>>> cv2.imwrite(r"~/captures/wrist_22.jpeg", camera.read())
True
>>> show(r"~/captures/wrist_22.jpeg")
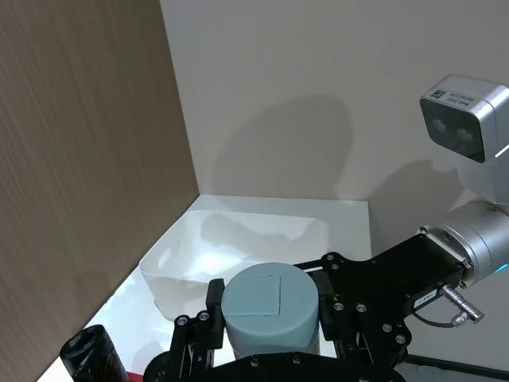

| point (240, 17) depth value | 0.707 m. |
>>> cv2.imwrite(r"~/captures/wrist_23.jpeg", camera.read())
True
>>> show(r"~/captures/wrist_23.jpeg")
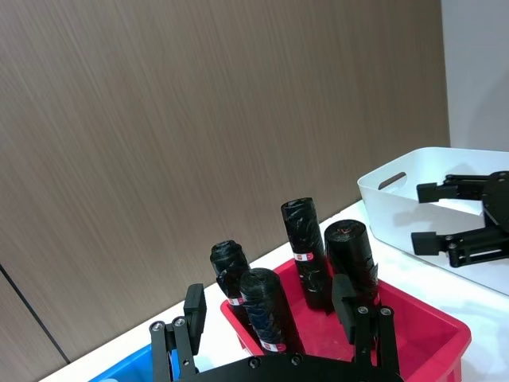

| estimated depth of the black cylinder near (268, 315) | 0.296 m. |
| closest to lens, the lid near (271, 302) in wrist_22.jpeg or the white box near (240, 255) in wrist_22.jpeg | The lid. |
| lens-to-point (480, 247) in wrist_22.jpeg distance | 0.237 m. |
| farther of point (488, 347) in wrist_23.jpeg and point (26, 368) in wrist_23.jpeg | Point (26, 368) in wrist_23.jpeg. |
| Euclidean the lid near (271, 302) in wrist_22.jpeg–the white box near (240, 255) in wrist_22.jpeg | 0.515 m. |
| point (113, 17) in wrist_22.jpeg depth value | 0.597 m. |
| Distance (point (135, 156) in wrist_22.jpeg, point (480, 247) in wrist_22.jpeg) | 0.630 m. |
